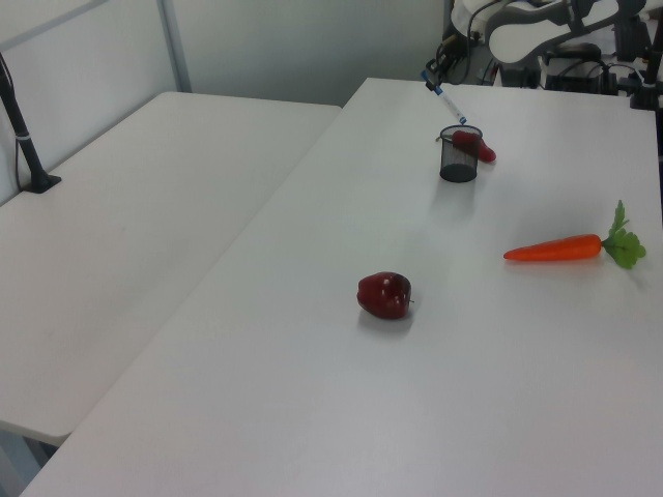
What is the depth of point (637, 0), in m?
0.920
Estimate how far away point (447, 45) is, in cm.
122.7
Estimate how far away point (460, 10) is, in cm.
115.7
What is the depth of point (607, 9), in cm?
94.3
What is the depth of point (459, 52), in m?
1.223
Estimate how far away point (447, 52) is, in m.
1.236
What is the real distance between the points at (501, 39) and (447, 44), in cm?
20.0
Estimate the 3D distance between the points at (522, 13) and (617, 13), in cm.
14.4
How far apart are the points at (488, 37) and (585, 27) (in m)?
0.159
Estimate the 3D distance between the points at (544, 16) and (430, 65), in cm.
29.3
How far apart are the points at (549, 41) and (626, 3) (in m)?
0.124
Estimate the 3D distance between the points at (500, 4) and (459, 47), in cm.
12.2
